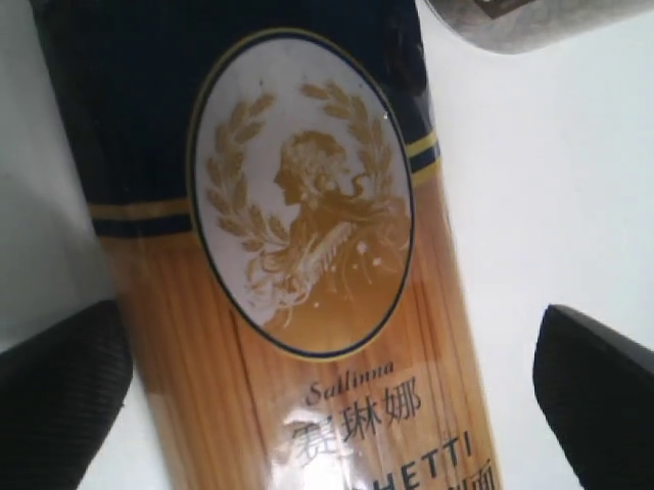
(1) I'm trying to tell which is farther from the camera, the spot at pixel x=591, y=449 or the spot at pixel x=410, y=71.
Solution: the spot at pixel x=410, y=71
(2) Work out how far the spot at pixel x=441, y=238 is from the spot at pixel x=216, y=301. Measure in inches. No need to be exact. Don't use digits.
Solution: two inches
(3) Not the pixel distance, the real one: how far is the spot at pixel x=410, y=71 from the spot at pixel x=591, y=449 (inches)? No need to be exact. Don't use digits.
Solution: four inches
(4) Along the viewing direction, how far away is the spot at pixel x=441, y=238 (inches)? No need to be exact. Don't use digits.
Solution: five inches
